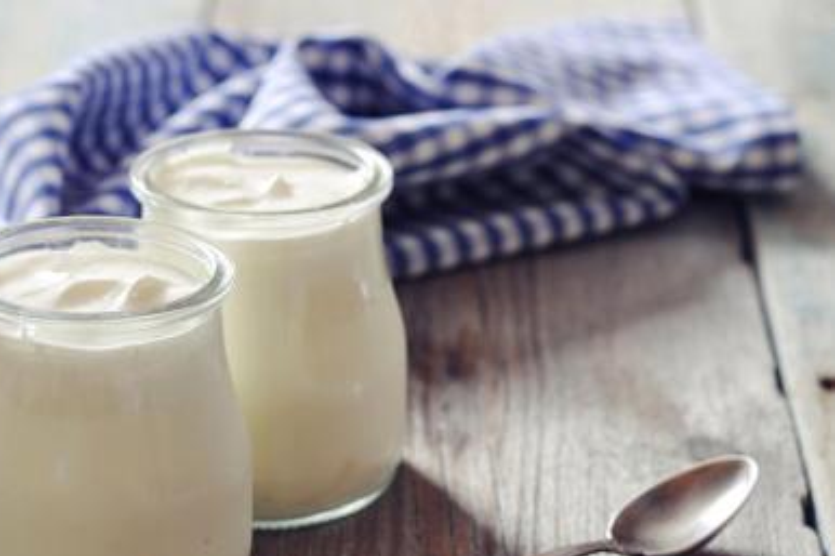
At its longest, the glass jar at (301,312) measures roughly 3.4 inches.
The glass jar at (301,312) and the spoon bowl at (684,509) sit about 3.9 inches from each other.
Seen from the camera, the glass jar at (301,312) lies at a depth of 24.9 inches.
